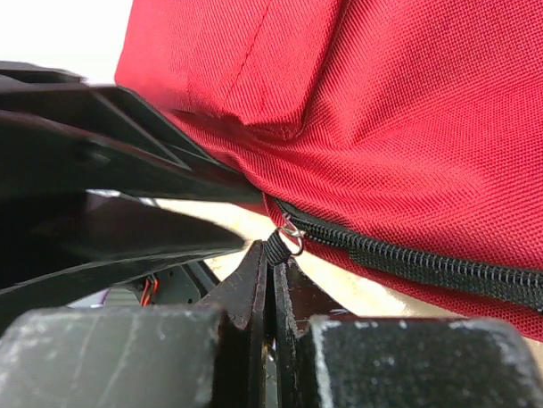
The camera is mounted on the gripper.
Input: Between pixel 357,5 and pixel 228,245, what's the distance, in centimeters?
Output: 10.8 centimeters
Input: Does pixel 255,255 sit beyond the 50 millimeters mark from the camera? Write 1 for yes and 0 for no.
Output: 1
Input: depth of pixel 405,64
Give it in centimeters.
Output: 11.9 centimeters
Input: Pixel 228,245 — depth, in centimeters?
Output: 15.8 centimeters
